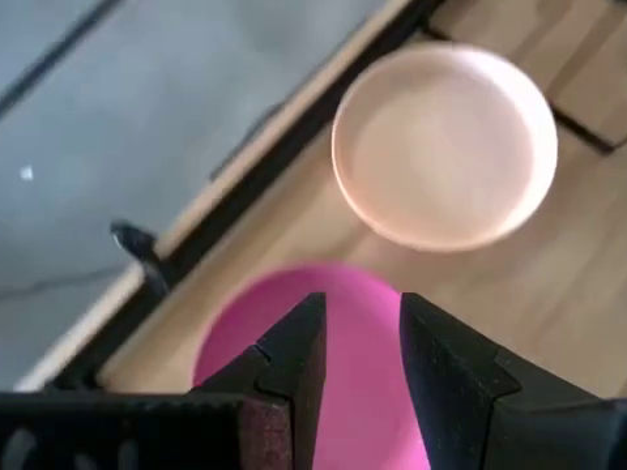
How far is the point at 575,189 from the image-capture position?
0.348 metres

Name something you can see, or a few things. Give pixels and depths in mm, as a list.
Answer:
- magenta plate (359,294): 338 mm
- cream plate (444,145): 373 mm

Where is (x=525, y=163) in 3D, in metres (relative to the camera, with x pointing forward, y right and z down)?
(0.353, 0.181, -0.061)

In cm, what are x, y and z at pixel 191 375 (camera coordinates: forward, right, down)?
(33.5, -9.6, 11.1)

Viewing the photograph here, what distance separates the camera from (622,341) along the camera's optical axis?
0.316m

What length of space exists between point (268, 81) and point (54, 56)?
0.837 m

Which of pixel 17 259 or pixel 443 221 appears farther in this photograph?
pixel 17 259

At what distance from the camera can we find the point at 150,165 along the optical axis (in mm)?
1415

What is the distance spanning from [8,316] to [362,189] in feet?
4.741

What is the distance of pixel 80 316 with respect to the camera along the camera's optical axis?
132.4 cm

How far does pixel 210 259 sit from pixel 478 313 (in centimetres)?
23.4

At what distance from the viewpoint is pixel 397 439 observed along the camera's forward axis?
1.051 feet

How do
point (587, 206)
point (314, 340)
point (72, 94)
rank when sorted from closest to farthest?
point (314, 340) → point (587, 206) → point (72, 94)

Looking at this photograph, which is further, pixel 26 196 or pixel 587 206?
pixel 26 196

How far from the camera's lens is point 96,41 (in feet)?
5.180

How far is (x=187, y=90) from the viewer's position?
1466 mm

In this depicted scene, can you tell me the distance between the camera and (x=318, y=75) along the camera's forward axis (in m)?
0.404

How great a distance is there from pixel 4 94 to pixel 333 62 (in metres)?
1.684
